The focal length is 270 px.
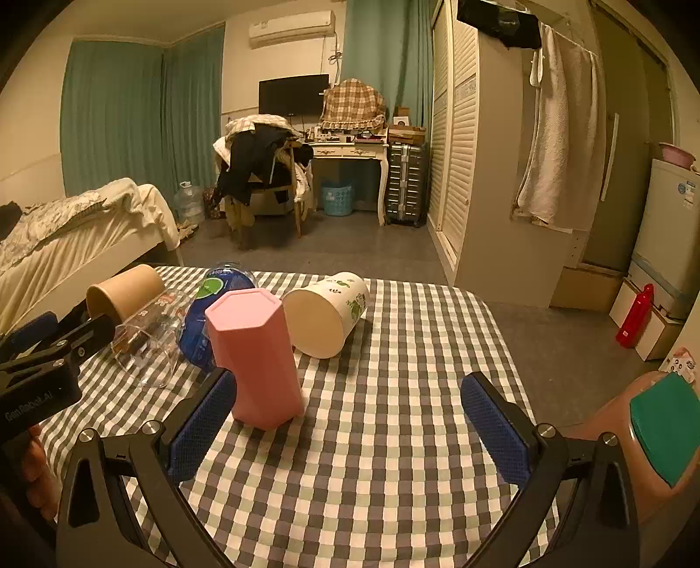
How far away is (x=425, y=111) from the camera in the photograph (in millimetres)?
2067

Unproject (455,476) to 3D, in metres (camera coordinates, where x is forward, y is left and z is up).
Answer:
(0.151, -0.076, -0.133)

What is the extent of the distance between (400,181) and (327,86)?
1.25m

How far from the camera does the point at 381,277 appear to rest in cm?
150.7

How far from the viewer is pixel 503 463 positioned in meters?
0.06

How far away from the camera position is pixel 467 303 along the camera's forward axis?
346 mm

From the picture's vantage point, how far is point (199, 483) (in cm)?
13.5

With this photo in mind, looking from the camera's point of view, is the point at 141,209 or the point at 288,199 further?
the point at 288,199

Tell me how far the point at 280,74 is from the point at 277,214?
155.9 centimetres

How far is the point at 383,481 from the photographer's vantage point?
15.3 cm

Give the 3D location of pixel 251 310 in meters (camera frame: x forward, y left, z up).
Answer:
(0.162, 0.062, -0.011)

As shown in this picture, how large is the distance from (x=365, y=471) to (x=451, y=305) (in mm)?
244

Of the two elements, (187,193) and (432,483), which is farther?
(187,193)

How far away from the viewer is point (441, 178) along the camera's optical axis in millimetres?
1820

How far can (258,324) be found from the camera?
152 mm

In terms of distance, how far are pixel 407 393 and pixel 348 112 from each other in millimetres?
2546

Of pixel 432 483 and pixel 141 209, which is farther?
pixel 141 209

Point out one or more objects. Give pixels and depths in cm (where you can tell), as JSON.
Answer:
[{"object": "pink hexagonal cup", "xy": [256, 356], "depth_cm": 15.8}, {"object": "green lid", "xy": [656, 428]}, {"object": "white leaf-print cup", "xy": [328, 313], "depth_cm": 23.1}]
